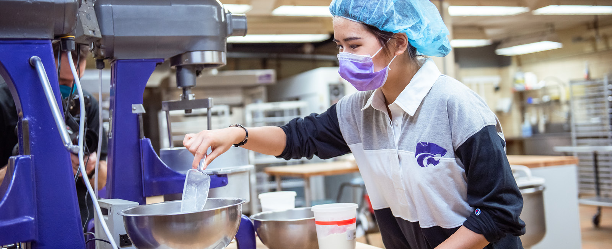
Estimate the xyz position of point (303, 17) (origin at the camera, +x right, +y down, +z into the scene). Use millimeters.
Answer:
(-38, -1651, 7250)

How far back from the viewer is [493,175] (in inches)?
41.5

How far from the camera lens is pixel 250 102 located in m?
6.99

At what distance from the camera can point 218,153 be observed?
1.13 metres

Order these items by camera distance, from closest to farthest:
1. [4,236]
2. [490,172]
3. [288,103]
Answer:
[4,236]
[490,172]
[288,103]

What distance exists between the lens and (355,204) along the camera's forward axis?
1.21m

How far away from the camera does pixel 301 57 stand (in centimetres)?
948

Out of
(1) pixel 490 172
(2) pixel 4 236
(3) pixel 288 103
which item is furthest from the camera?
(3) pixel 288 103

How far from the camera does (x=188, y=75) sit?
1.28m

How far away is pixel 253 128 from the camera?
53.6 inches

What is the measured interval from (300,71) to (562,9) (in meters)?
5.05

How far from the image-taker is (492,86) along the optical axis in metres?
9.89

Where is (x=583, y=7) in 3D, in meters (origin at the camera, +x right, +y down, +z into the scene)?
(4.04, -1.70, 6.86)

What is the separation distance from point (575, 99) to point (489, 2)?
11.3 ft

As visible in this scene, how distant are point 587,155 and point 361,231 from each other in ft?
15.7

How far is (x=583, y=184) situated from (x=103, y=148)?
753 centimetres

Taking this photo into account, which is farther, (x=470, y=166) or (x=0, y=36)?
(x=470, y=166)

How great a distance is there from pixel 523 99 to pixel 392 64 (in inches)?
370

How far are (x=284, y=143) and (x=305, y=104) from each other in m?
5.21

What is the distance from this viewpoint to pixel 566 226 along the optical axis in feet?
11.5

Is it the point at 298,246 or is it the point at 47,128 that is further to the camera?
the point at 298,246

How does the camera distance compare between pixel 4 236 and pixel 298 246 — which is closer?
pixel 4 236

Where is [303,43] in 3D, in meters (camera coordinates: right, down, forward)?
(-0.04, -1.59, 9.31)
